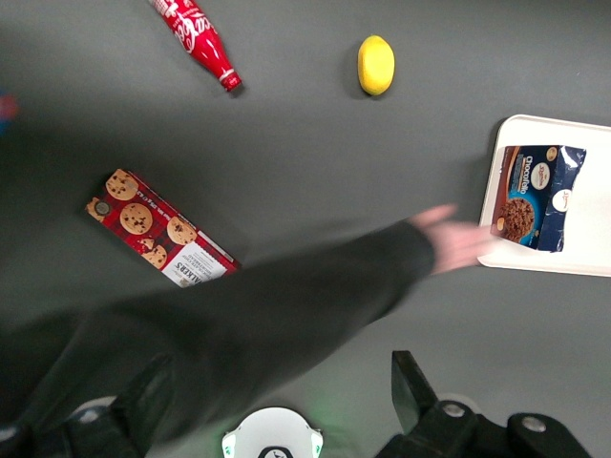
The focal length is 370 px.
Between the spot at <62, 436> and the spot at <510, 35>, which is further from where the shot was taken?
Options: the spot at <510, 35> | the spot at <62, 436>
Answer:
the spot at <510, 35>
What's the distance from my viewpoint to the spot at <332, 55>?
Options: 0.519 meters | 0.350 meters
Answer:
0.519 meters
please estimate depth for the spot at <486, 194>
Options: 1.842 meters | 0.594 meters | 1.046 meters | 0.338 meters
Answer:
0.594 meters
